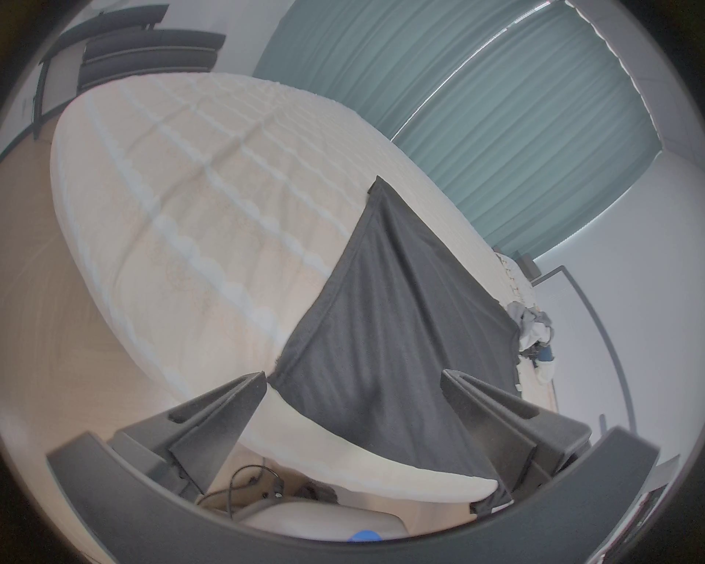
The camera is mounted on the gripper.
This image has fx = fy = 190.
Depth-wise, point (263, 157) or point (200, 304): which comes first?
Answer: Point (200, 304) is closer to the camera.
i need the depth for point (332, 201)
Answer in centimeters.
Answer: Somewhere near 25.7 cm.
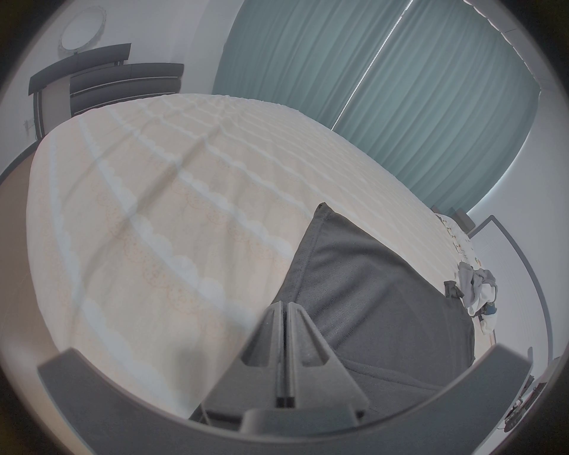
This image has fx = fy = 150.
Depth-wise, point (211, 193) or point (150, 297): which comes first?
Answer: Point (150, 297) is closer to the camera.
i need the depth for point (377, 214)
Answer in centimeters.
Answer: Somewhere near 31.6 cm.
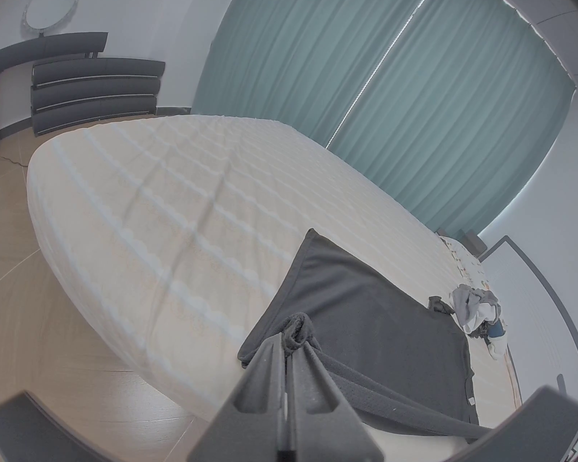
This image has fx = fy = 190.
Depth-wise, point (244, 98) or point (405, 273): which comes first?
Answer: Point (405, 273) is closer to the camera.
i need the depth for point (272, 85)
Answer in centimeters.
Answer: Somewhere near 146.2 cm.
